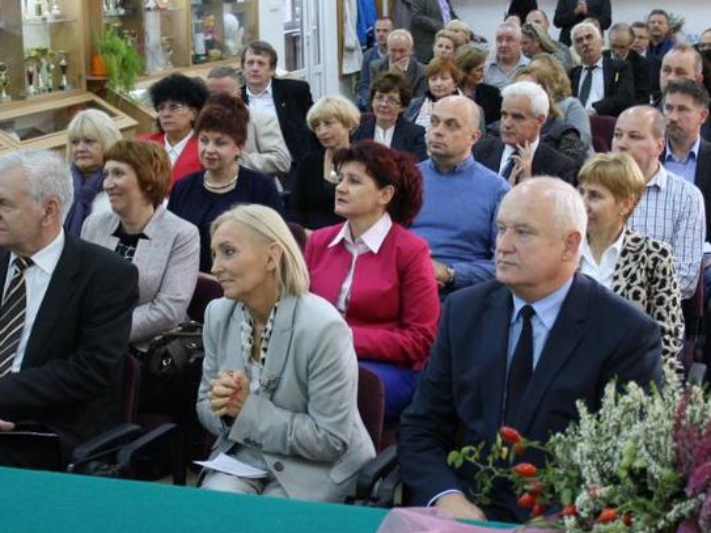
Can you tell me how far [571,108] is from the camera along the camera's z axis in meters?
7.16

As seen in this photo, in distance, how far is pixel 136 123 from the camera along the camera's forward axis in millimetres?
9943

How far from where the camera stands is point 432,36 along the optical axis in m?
14.2

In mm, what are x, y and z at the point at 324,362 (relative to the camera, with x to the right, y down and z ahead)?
(-82, 251, 3394)

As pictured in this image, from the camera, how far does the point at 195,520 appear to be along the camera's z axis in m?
2.38

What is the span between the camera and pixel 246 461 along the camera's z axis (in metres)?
3.53

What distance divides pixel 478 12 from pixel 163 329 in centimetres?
1340

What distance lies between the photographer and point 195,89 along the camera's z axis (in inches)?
261

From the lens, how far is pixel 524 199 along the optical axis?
3.13m

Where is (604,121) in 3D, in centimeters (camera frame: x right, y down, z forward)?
(152, -88, 771)

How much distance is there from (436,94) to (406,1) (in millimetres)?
7291

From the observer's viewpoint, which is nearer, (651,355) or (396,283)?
(651,355)

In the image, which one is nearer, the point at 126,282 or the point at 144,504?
the point at 144,504

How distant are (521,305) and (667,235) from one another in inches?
88.1

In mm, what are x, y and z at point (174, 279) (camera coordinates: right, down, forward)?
(-642, 45, 4589)

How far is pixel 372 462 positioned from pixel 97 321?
102cm

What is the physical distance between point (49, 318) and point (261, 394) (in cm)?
75

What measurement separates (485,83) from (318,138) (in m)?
2.79

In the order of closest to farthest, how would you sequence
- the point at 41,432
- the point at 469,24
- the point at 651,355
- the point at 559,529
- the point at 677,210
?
the point at 559,529 < the point at 651,355 < the point at 41,432 < the point at 677,210 < the point at 469,24

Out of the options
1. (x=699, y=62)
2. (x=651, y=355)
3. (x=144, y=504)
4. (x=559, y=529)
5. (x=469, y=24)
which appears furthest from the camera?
(x=469, y=24)

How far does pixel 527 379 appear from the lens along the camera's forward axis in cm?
309

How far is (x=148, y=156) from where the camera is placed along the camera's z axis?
466cm

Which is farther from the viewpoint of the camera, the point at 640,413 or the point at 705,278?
the point at 705,278
